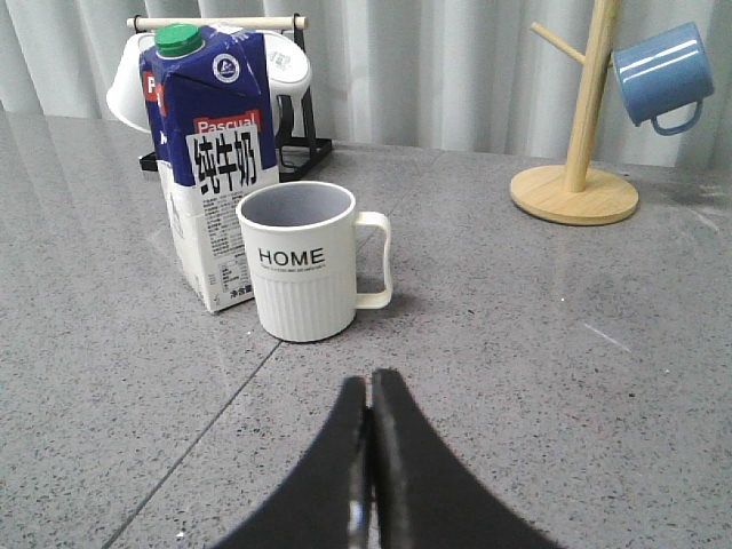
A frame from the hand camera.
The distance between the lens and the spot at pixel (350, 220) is 381 millimetres.
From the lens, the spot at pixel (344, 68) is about 778 millimetres away.
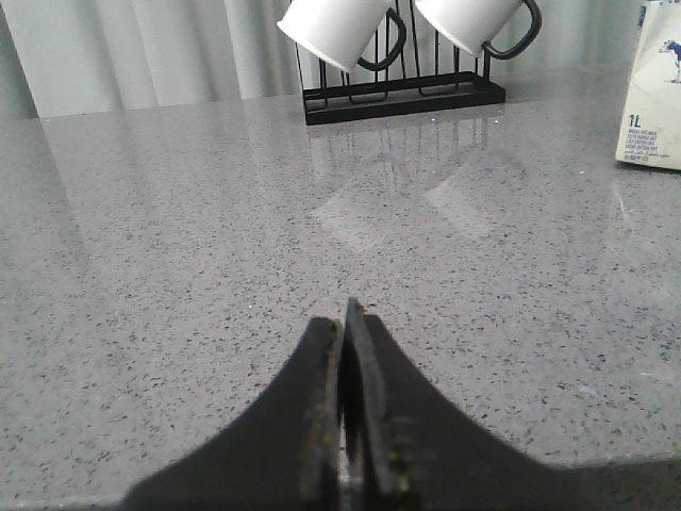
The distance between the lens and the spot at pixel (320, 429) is 72 millimetres.
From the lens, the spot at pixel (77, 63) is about 737 millimetres away.
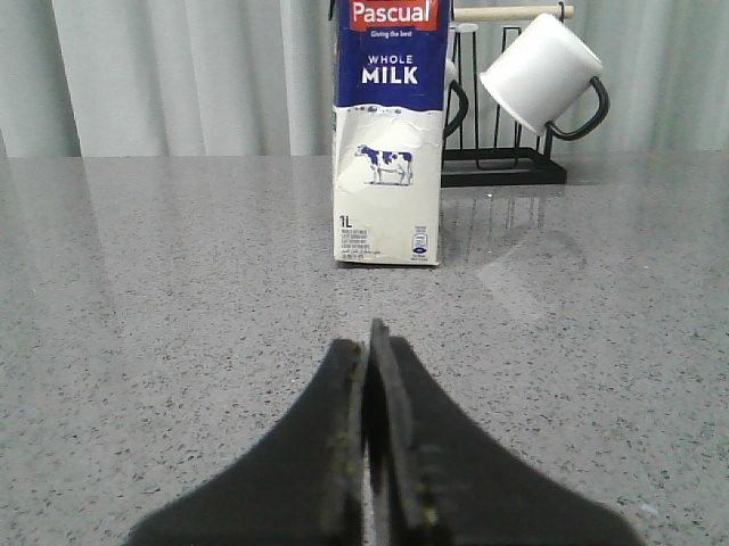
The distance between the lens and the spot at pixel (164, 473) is 223 millimetres.
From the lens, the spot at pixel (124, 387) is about 277 millimetres away.
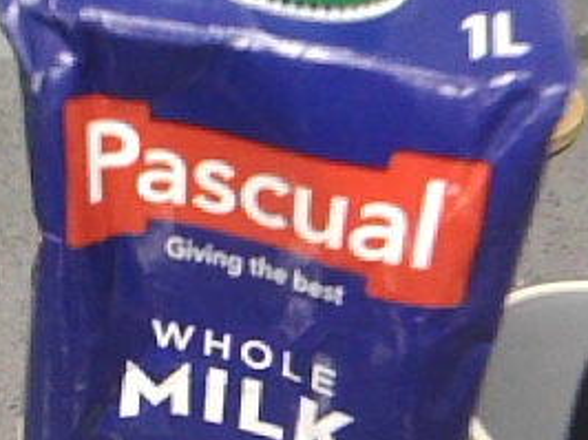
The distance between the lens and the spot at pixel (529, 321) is 254 millimetres.
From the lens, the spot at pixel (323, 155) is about 131 millimetres away.
